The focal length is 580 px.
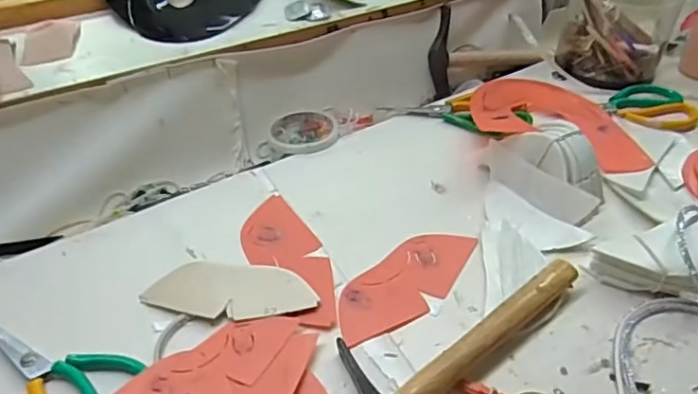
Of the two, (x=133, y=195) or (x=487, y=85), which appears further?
(x=487, y=85)

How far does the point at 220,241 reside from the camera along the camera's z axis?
585mm

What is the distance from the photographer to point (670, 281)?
1.700 ft

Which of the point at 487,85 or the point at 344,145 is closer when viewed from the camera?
the point at 344,145

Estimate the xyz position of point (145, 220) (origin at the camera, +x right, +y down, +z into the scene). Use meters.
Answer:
(-0.217, 0.025, 0.618)

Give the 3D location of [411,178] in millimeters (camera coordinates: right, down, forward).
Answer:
(73, -21, 674)

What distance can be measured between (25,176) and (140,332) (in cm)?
25.6

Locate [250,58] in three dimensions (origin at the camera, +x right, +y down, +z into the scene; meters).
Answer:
(-0.124, -0.174, 0.729)

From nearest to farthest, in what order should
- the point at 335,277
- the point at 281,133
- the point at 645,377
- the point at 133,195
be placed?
the point at 645,377 < the point at 335,277 < the point at 133,195 < the point at 281,133

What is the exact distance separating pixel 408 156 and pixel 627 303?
290 mm

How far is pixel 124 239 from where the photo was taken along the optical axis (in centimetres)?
59.1

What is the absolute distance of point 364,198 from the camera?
649 millimetres

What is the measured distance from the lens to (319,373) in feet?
1.535

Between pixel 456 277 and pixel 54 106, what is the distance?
0.472 meters

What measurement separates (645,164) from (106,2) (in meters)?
0.710

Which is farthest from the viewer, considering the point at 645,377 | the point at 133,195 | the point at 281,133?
the point at 281,133

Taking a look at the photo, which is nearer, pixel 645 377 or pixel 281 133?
pixel 645 377

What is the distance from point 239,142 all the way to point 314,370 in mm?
364

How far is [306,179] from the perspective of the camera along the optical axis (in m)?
0.664

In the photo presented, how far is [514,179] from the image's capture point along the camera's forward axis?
0.643m

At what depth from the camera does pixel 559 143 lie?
60.8cm

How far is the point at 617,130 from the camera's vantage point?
725 mm

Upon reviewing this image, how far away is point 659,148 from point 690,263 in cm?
24.0
